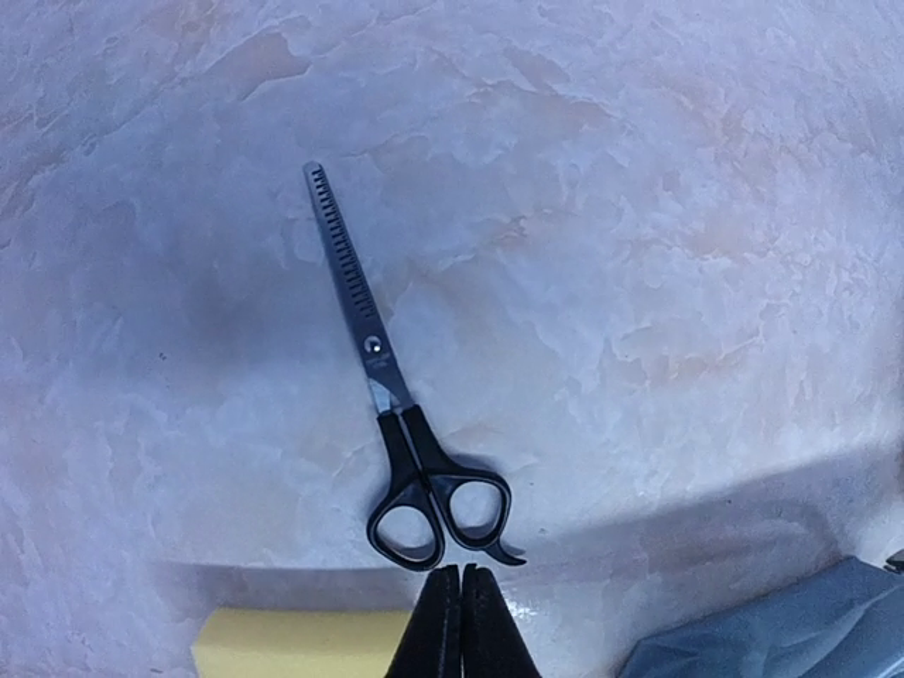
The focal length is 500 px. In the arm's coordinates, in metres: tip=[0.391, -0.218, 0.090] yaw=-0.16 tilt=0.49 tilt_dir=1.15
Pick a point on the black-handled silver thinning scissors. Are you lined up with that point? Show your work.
Black-handled silver thinning scissors: at (425, 479)
Where the gripper would land: (426, 483)
Error right in the image ≈ 0.000 m
Error up in the image ≈ 0.002 m
Image right, in the arm's axes = (cos(yaw), sin(yaw)) = (cos(-0.16), sin(-0.16)) = (0.987, -0.159)
Image up, in the arm's axes = (-sin(yaw), cos(yaw)) = (0.159, 0.987)
Move = error right · image right + error up · image up = 0.000 · (0.987, -0.159) + 0.002 · (0.159, 0.987) = (0.000, 0.002) m
New position = tip + move = (0.391, -0.218) + (0.000, 0.002) = (0.391, -0.216) m
Length of the move = √(0.000² + 0.002²) = 0.002 m
Lined up (within 0.02 m)? 0.002 < 0.02, so yes
